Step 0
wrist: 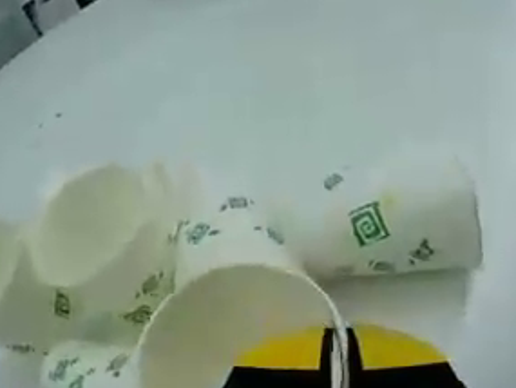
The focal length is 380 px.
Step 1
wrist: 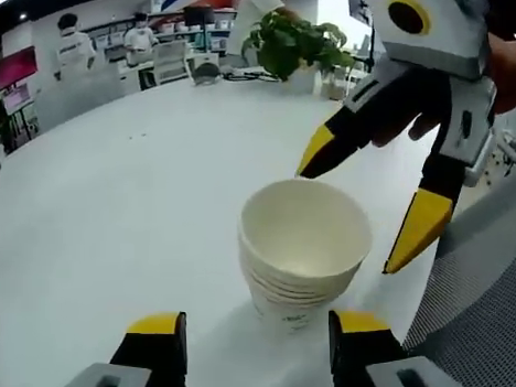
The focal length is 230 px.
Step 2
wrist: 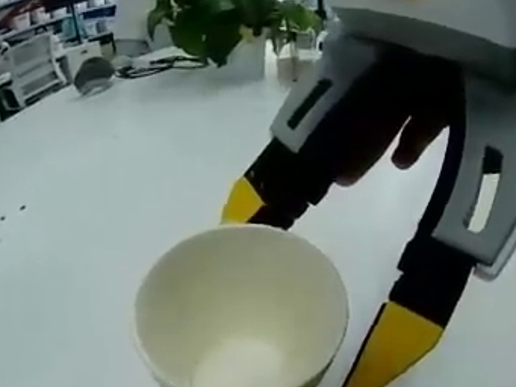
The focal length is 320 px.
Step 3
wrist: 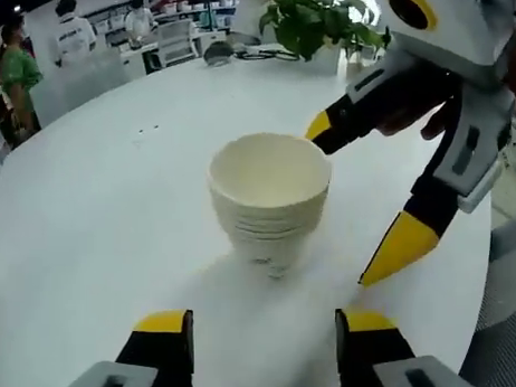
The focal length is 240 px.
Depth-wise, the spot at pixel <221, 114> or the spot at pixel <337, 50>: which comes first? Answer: The spot at pixel <221, 114>
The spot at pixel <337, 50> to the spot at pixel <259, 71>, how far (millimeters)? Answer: Approx. 272 mm
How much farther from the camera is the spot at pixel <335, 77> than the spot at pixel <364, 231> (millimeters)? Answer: Approx. 423 mm
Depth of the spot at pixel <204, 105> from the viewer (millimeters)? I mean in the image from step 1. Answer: Approx. 664 mm
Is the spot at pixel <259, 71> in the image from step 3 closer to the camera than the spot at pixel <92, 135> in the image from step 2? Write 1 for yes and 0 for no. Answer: 0
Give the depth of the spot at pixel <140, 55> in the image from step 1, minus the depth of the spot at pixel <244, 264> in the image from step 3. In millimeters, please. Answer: 2587 mm
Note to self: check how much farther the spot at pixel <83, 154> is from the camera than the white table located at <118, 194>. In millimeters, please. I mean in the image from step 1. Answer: Approx. 126 mm
